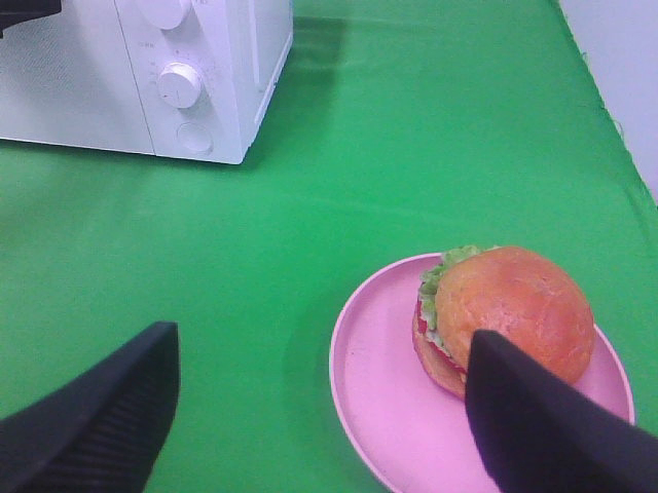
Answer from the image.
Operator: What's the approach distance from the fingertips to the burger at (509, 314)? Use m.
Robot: 0.164 m.
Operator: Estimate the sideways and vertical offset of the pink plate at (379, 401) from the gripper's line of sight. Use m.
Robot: 0.039 m to the right; 0.169 m down.
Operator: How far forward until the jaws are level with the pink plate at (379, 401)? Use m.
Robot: 0.191 m.
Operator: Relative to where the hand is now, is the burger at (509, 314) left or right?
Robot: Right.
